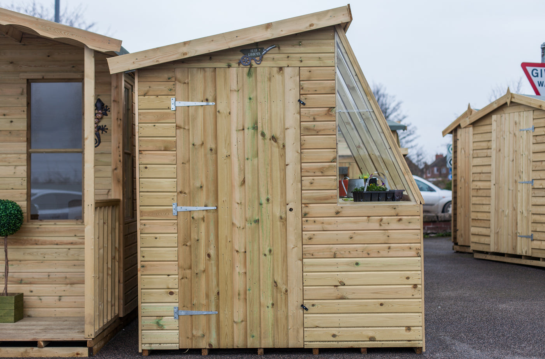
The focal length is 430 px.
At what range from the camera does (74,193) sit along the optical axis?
4654mm

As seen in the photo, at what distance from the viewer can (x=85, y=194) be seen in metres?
3.78

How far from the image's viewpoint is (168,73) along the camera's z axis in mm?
3880

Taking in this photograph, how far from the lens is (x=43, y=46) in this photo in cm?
463

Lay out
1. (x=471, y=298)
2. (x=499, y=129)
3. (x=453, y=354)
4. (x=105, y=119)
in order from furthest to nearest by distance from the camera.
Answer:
(x=499, y=129) → (x=471, y=298) → (x=105, y=119) → (x=453, y=354)

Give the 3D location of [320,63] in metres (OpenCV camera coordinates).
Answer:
(0.43, -1.04, 3.89)

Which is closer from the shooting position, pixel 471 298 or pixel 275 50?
pixel 275 50

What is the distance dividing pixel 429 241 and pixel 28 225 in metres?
9.60

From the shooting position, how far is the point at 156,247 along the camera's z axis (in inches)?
153

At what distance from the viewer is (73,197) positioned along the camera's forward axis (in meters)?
4.66

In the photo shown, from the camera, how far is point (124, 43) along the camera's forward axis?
2056 cm

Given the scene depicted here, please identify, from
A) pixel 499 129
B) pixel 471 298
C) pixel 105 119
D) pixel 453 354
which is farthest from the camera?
pixel 499 129

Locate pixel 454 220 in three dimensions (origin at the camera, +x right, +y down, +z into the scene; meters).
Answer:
(4.04, 0.92, 9.56)

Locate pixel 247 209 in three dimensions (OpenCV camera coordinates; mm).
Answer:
(-226, 267, 3893)

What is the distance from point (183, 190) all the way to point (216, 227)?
0.45 meters

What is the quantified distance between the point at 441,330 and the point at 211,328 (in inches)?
93.2

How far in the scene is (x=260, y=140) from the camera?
3.89m

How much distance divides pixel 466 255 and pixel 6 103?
27.7 feet

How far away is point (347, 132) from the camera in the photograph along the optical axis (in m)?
4.05

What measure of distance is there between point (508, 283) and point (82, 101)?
628cm

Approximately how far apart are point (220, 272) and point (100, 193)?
172 centimetres

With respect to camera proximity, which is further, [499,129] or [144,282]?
[499,129]

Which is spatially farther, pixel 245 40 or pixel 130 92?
pixel 130 92
